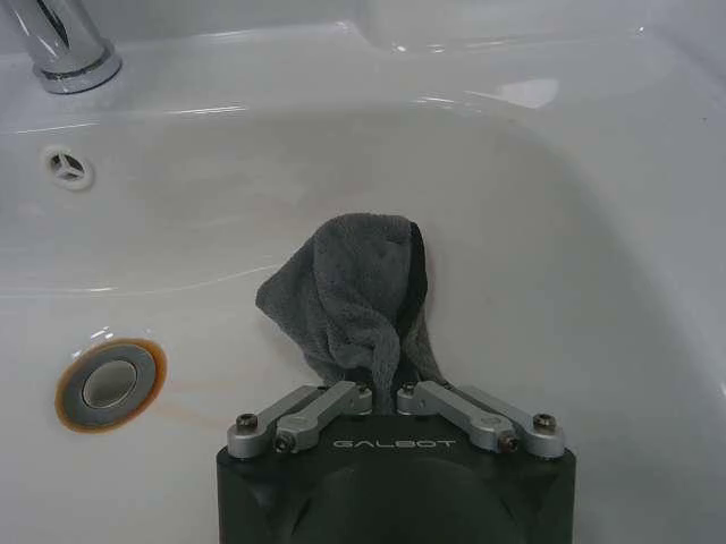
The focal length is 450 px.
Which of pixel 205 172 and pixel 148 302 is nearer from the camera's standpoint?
pixel 205 172

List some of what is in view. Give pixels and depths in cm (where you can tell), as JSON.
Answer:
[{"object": "round drain", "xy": [109, 384], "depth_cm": 26.5}, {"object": "chrome tap", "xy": [62, 47], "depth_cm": 24.7}, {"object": "towel", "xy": [354, 297]}]

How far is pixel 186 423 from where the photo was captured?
247 mm

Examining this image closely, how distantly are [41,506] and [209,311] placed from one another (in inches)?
5.17

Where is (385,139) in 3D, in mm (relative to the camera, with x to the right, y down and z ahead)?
(16, -73, 234)

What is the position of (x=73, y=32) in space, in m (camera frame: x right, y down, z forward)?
(-0.160, -0.139, 0.247)

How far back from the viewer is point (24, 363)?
27.6cm

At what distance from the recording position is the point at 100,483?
23.2cm

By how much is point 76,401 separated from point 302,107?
0.710ft

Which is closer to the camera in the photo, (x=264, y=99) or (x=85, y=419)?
(x=264, y=99)

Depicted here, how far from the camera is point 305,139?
9.34 inches

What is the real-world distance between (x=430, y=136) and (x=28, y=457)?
283 millimetres

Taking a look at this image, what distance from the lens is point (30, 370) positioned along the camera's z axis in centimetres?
27.3

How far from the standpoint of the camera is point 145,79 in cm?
23.9

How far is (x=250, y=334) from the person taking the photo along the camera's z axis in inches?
10.67

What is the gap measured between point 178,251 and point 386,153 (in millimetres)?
146

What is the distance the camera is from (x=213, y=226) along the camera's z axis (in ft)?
0.883
